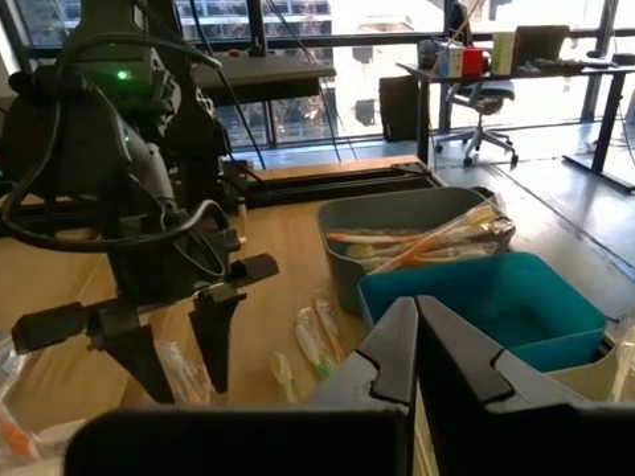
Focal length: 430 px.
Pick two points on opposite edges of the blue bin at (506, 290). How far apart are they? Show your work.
Actual size: about 19.0 cm
Edges: (384, 273), (603, 329)
Apparent size = sqrt((603 - 384)^2 + (329 - 273)^2) = 226 px
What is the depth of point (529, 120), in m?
3.845
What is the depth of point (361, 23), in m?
3.346
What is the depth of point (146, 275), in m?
0.292
